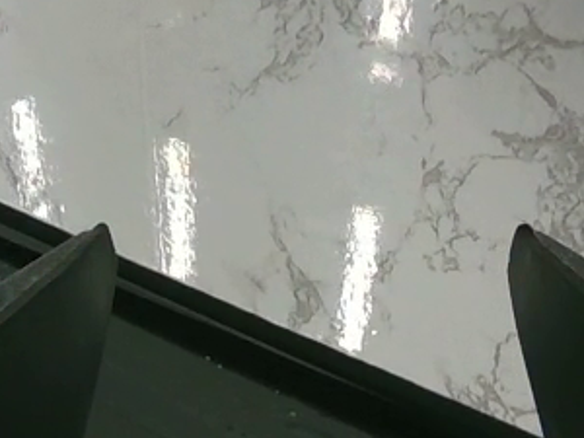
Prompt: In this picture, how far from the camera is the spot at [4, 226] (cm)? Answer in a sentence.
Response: From the viewpoint of this photo, the spot at [4, 226] is 37.2 cm away.

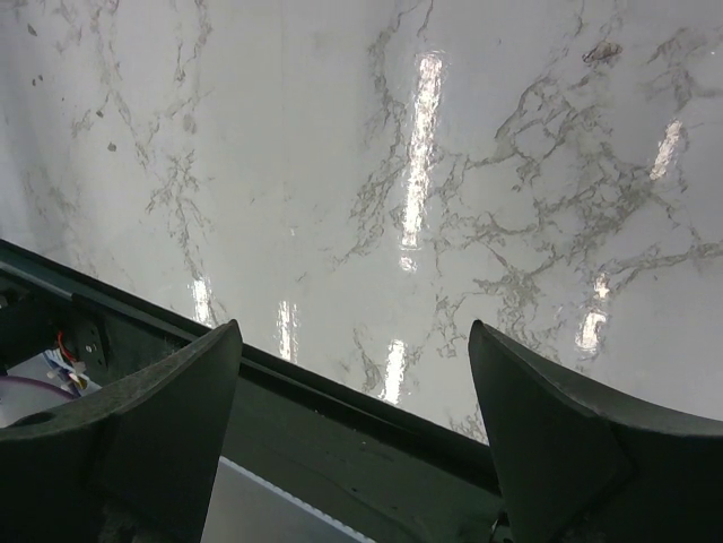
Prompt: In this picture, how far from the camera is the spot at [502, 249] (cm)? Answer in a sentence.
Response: From the viewpoint of this photo, the spot at [502, 249] is 23.0 cm away.

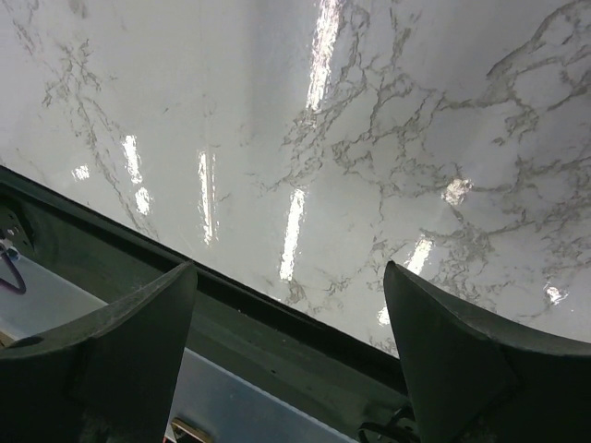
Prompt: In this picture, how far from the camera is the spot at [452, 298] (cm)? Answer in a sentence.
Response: From the viewpoint of this photo, the spot at [452, 298] is 10.3 cm away.

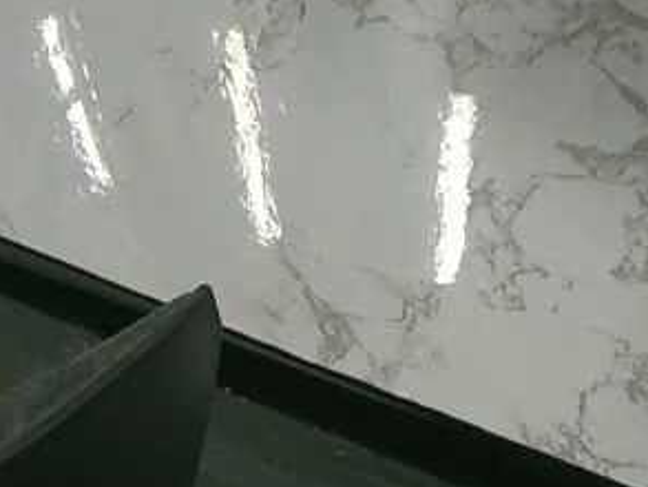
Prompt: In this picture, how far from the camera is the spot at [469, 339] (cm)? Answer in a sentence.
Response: From the viewpoint of this photo, the spot at [469, 339] is 22.5 cm away.

